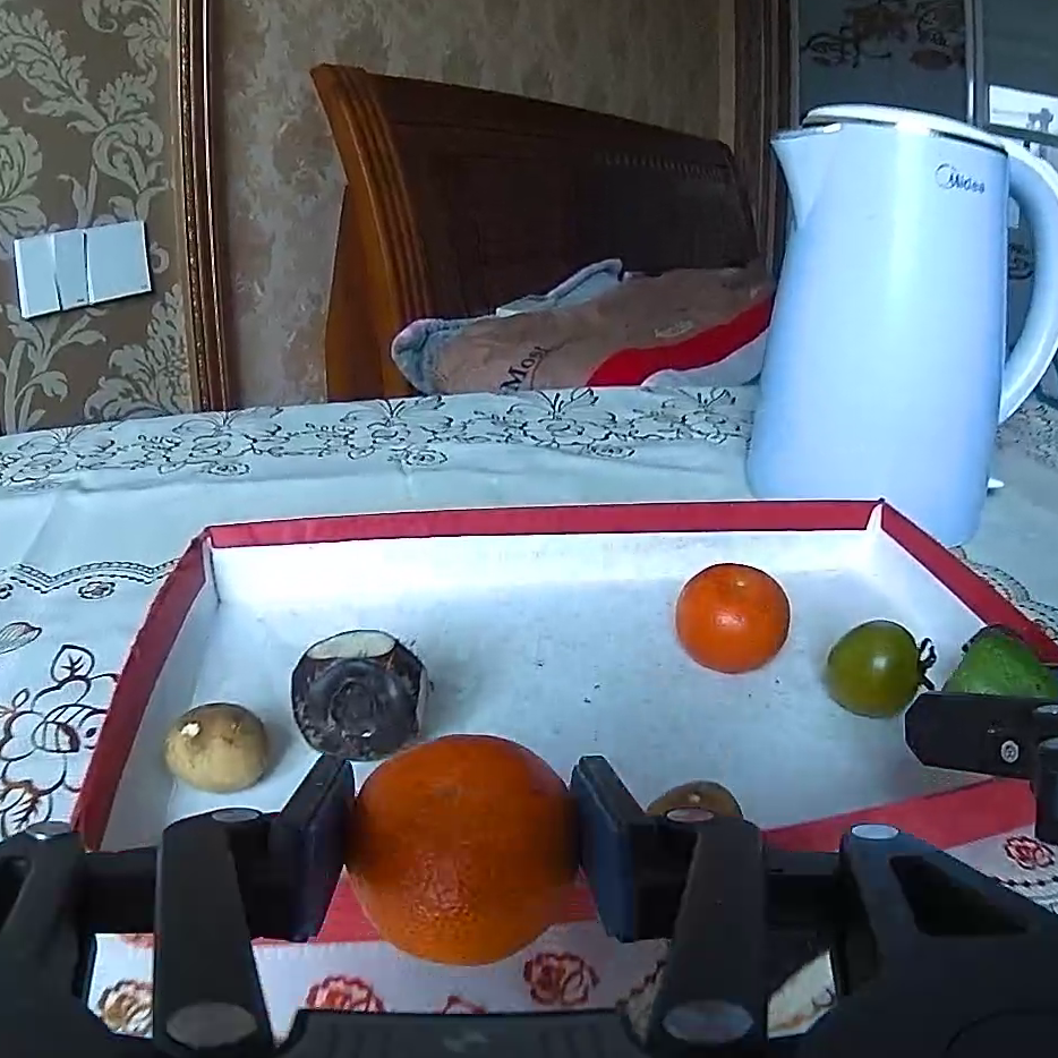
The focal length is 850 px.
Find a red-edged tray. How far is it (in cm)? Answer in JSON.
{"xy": [539, 529], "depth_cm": 35.9}
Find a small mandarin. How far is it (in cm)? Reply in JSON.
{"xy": [734, 617], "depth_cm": 29.3}
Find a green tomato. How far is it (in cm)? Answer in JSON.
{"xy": [876, 668], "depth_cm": 26.6}
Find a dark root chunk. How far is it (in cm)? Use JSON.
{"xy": [360, 693], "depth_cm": 24.8}
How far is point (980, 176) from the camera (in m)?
0.34
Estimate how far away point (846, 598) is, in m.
0.35
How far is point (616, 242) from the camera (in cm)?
173.4
